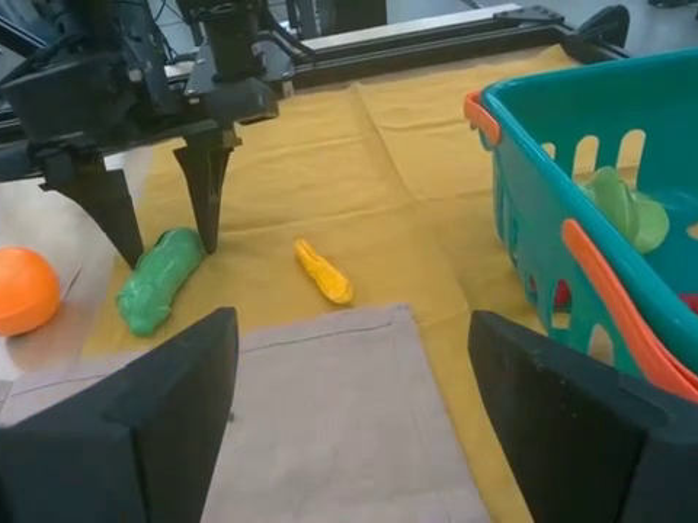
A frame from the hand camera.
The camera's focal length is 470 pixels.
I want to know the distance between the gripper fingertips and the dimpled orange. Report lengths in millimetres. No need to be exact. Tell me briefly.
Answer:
Estimated at 257mm.
